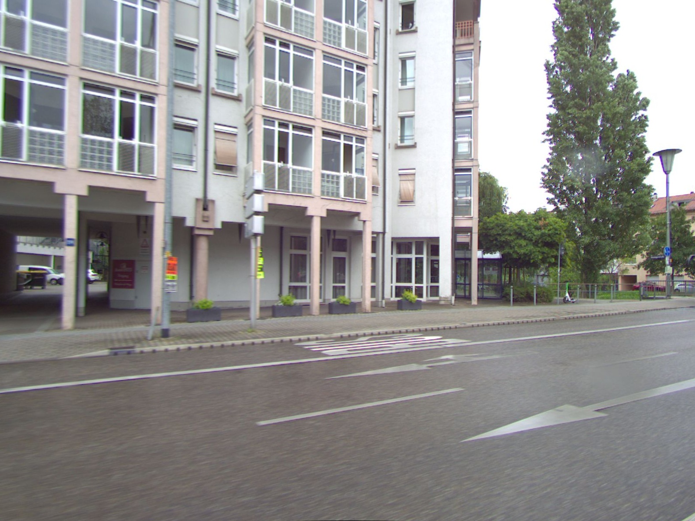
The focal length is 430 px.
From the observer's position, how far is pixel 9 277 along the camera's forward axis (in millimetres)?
23853

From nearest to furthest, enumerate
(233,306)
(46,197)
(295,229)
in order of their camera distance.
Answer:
(46,197) → (233,306) → (295,229)

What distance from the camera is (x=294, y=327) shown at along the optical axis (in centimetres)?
1240

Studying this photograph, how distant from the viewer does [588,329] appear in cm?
1216

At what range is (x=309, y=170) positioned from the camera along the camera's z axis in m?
15.6

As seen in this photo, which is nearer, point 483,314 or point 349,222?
point 483,314

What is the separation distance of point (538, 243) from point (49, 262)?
172 ft

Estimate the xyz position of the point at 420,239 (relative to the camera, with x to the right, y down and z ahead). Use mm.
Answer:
(3673, -1002, 21353)

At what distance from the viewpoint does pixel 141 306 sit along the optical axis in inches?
663

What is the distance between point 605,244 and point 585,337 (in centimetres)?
2375

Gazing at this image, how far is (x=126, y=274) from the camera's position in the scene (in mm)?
17090

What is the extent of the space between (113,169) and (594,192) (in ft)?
107

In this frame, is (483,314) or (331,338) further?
(483,314)

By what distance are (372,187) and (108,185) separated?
10109mm

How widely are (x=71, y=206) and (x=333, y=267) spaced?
11.1 metres

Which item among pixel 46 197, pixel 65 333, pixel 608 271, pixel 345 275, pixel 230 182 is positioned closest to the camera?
pixel 65 333

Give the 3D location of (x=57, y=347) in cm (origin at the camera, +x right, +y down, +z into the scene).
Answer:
(-636, 184, 946)

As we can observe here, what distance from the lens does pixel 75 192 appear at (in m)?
11.9

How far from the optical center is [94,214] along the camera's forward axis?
49.7ft

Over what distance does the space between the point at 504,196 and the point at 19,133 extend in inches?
1771

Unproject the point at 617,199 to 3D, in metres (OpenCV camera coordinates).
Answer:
(19.84, -4.30, 31.16)

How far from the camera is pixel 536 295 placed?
2207 centimetres
